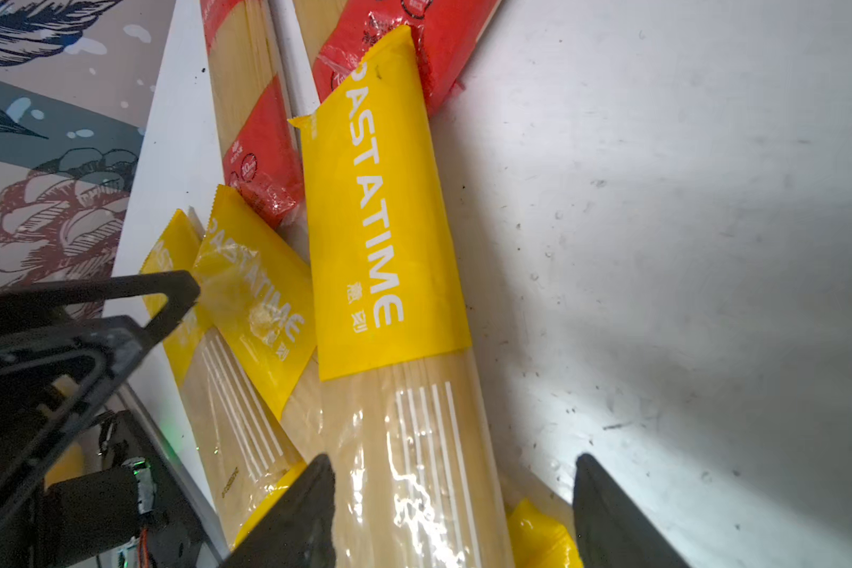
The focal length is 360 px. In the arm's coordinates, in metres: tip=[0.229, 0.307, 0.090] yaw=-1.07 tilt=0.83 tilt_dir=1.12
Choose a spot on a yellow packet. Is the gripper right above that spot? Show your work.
Yellow packet: pixel (421, 478)
Going straight down, the gripper lands at: (546, 414)
Offset right in the picture ≈ -0.035 m
Offset up in the picture ≈ -0.018 m
Picture right, in the arm's axes = (cos(yaw), sin(yaw)) = (cos(-1.07), sin(-1.07)) = (0.480, -0.877)
Picture up, in the arm's axes = (-sin(yaw), cos(yaw)) = (0.877, 0.480)
Move = offset right × picture right + offset up × picture up = -0.035 × (0.480, -0.877) + (-0.018) × (0.877, 0.480) = (-0.033, 0.022) m
Goal = tip + move = (0.229, 0.307) + (-0.033, 0.022) = (0.196, 0.329) m
Distance to move = √((-0.033)² + 0.022²) = 0.040 m
Lined up (within 0.02 m)? 0.040 ≥ 0.02, so no
